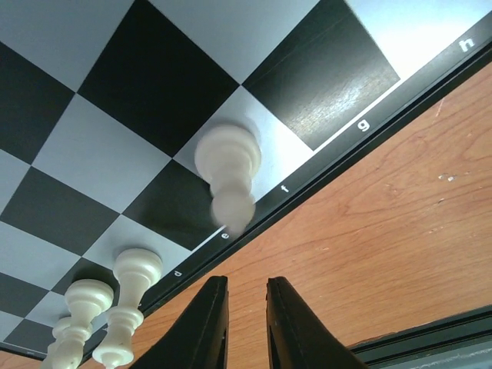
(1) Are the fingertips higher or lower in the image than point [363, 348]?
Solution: higher
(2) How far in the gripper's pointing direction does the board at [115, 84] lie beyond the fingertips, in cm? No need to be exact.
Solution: approximately 1 cm
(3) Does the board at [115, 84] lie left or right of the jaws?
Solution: left
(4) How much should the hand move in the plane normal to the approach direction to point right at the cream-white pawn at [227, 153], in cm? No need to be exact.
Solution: left 1 cm, up 4 cm
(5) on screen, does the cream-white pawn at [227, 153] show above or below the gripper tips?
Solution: above
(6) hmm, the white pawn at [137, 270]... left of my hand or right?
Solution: left
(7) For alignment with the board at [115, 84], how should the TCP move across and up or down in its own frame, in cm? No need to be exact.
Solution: left 4 cm, up 6 cm
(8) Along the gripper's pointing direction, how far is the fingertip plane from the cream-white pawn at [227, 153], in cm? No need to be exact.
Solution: approximately 1 cm
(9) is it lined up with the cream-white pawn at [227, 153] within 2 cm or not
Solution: nope
